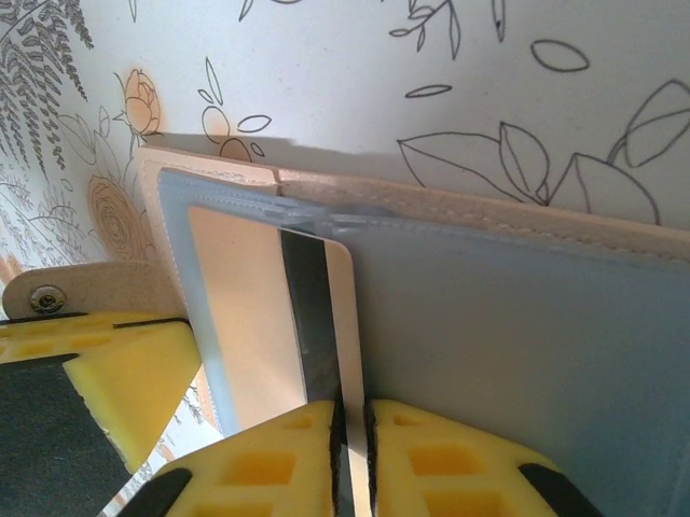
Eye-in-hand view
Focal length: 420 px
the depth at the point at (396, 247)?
It's roughly 0.074 m from the lens.
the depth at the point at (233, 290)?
It's roughly 0.109 m from the lens.
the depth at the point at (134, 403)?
It's roughly 0.111 m from the lens.
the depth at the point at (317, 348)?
It's roughly 0.094 m from the lens.
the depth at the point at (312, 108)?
It's roughly 0.080 m from the lens.
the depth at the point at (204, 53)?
It's roughly 0.093 m from the lens.
